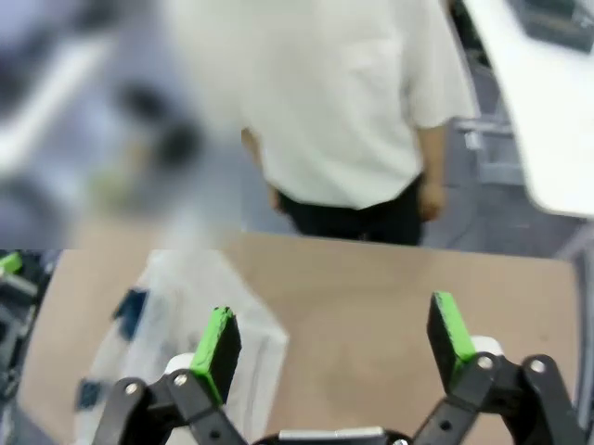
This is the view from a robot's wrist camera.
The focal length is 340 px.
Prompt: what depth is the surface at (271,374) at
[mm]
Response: 502 millimeters

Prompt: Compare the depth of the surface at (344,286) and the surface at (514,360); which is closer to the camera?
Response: the surface at (514,360)

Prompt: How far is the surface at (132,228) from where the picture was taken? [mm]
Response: 748 millimeters

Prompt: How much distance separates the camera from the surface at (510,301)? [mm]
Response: 481 millimeters

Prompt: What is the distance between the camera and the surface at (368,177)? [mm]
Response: 588 millimeters

